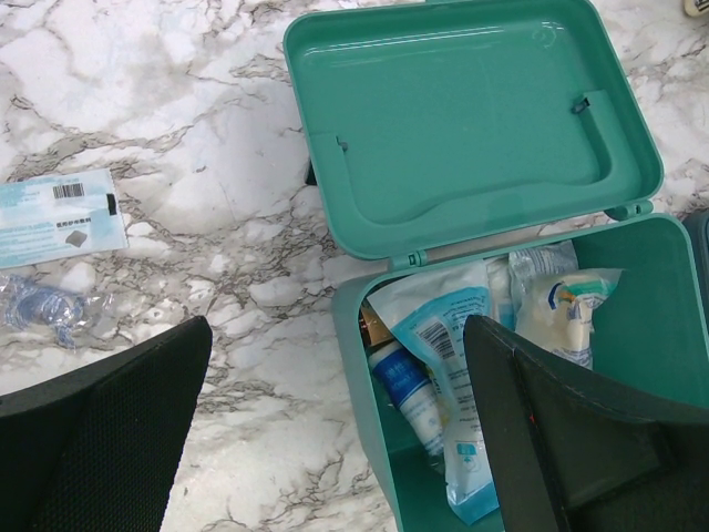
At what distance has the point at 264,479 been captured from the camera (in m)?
0.334

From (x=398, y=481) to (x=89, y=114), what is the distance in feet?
1.134

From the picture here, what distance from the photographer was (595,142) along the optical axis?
0.951ft

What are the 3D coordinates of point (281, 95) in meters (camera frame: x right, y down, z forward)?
(-0.060, -0.138, 0.340)

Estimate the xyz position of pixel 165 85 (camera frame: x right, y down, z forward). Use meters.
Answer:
(-0.145, -0.139, 0.323)

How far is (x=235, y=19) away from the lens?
334 mm

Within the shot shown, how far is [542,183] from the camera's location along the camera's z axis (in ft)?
0.888

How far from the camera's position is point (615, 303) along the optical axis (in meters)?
0.325

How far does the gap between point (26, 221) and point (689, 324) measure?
0.448 metres

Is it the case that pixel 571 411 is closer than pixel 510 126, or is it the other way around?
pixel 571 411

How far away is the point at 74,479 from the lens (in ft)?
0.250

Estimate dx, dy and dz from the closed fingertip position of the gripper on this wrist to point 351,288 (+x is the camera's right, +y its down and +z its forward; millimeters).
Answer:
(3, -8, 117)

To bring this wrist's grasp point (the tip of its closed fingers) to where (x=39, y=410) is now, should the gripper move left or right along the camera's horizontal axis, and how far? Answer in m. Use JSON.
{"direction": "left", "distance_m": 0.045}

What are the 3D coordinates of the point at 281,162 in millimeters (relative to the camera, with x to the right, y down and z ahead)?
(-60, -85, 339)

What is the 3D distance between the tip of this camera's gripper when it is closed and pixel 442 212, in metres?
0.129

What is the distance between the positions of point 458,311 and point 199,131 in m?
0.232

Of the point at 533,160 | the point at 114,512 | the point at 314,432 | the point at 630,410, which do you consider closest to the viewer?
the point at 630,410

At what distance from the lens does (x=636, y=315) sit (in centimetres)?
30.9

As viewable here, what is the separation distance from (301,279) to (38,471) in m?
0.275

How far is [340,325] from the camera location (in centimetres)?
29.4

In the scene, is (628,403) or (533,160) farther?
(533,160)

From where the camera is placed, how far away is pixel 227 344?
33.0cm

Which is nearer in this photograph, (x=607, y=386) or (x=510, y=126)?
(x=607, y=386)

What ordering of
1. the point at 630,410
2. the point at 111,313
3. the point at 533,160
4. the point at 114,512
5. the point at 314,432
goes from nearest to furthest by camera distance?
the point at 630,410, the point at 114,512, the point at 533,160, the point at 111,313, the point at 314,432

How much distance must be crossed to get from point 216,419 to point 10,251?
0.187m

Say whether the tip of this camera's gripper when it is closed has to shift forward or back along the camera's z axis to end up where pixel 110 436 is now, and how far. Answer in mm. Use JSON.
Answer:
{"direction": "back", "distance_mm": 62}

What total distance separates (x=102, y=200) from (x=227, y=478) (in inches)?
8.93
